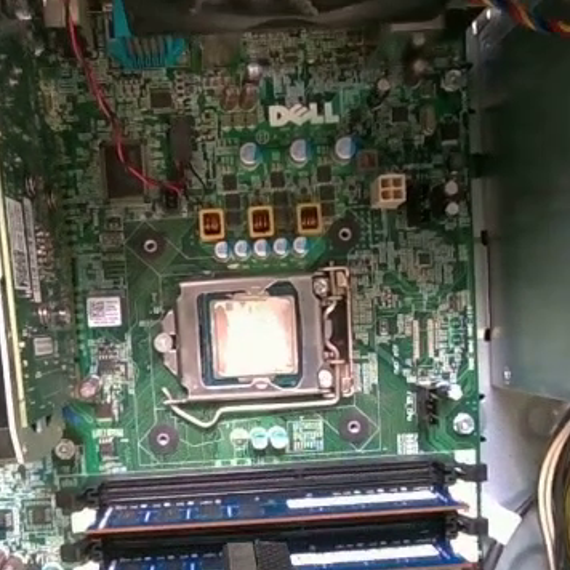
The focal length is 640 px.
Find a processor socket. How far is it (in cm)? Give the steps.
Location: (263, 340)
Edge pixels: (154, 343), (349, 331)
Apparent span = √((349 - 154)² + (343 - 331)²) = 195 px
Actual span ≈ 7.5 cm
Distance = focal length × actual span / apparent span = 640 × 7.5 / 195 = 24.6 cm
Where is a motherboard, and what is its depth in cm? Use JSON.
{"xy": [149, 264], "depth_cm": 24.5}
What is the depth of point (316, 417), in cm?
24.9
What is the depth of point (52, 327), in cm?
20.8
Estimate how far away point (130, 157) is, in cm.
24.0
